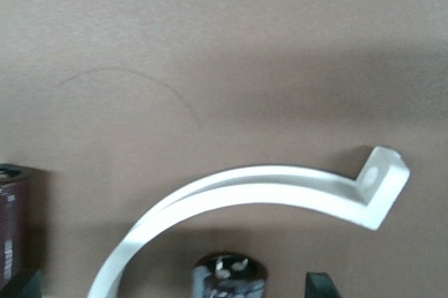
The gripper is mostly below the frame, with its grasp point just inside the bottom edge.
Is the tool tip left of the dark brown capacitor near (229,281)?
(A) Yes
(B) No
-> A
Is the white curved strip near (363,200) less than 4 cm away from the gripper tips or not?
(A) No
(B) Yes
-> A
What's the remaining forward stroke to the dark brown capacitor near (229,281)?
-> 1 cm
